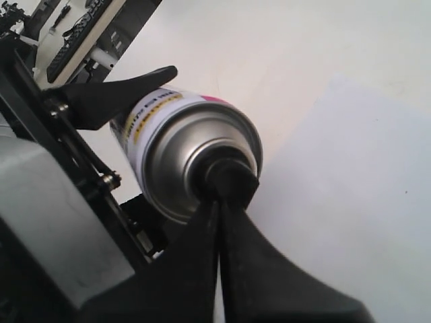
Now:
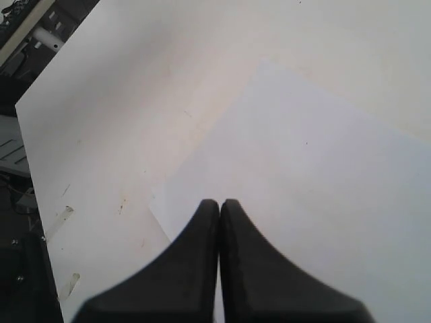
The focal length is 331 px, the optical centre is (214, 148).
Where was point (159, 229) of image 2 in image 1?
hidden
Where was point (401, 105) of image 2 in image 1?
out of view
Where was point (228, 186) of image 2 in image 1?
[288, 240]
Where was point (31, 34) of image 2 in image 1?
[89, 55]
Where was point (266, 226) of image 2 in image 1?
hidden
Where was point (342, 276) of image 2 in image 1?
out of view
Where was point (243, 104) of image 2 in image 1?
[306, 131]
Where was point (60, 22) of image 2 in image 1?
[120, 41]
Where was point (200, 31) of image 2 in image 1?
[251, 43]
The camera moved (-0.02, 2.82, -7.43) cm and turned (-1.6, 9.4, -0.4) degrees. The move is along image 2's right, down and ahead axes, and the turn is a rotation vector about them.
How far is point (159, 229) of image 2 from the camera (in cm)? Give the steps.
Same point in image 1: hidden, so can't triangulate
Depth by eye ≈ 40.2 cm
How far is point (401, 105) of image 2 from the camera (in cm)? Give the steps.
Same point in image 1: out of view, so can't triangulate
Depth by eye ≈ 29.8 cm
